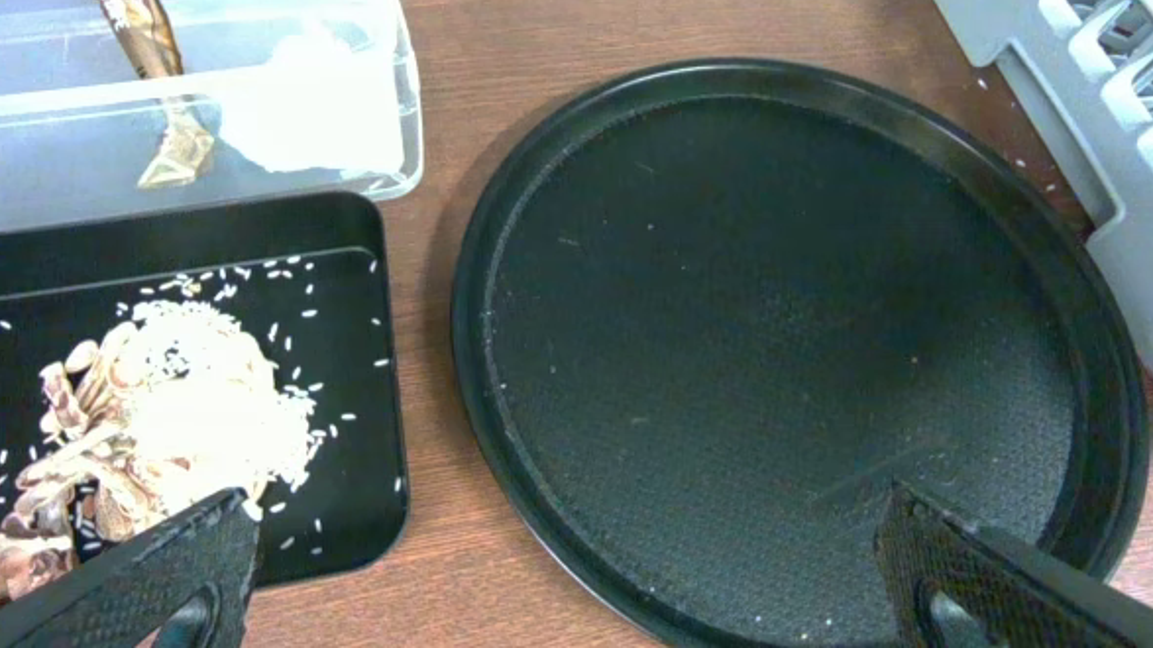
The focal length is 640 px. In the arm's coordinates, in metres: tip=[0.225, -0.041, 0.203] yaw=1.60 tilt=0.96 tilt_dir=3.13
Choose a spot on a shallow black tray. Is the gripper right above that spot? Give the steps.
Shallow black tray: at (336, 491)
Going straight down, the gripper lands at: (542, 606)
Gap right in the picture ≈ -0.099 m
Gap up in the picture ≈ 0.047 m
Picture right, in the arm's axes = (cos(yaw), sin(yaw)) = (cos(1.60), sin(1.60)) = (-0.029, 1.000)
Picture up, in the arm's axes = (-sin(yaw), cos(yaw)) = (-1.000, -0.029)
Move = gap right * picture right + gap up * picture up = -0.099 * (-0.029, 1.000) + 0.047 * (-1.000, -0.029) = (-0.044, -0.100) m
New position = tip + move = (0.225, -0.041) + (-0.044, -0.100) = (0.181, -0.141) m
Distance to move = sqrt((-0.044)^2 + (-0.100)^2) = 0.109 m
Lined up (within 0.02 m)? 0.109 >= 0.02, so no
